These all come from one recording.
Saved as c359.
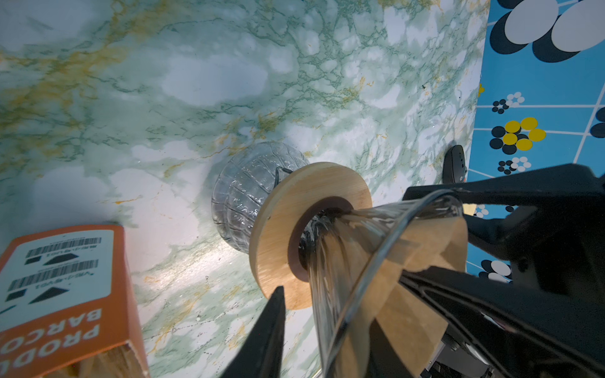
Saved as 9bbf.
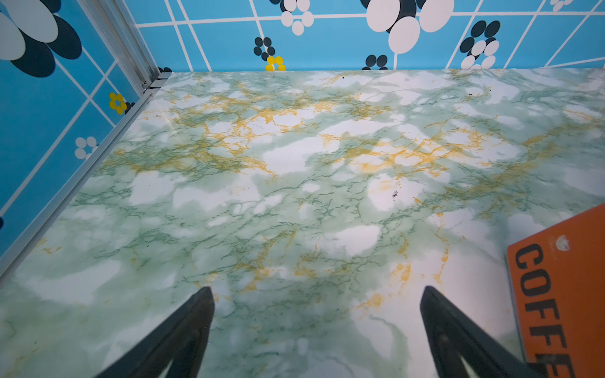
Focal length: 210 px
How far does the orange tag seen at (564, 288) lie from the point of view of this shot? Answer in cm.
12.1
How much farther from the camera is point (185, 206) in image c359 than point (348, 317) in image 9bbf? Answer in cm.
4.5
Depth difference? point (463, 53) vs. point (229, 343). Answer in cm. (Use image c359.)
10.5
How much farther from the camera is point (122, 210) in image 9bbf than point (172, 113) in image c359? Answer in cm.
4.2
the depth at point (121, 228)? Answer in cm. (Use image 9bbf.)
20.4
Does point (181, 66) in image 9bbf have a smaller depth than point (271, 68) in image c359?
no
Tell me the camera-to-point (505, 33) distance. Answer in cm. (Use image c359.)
41.6
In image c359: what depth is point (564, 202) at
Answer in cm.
9.0
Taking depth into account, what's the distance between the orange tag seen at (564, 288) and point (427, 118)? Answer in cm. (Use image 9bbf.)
21.2
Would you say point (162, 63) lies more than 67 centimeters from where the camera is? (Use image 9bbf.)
no
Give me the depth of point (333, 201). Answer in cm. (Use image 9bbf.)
20.8
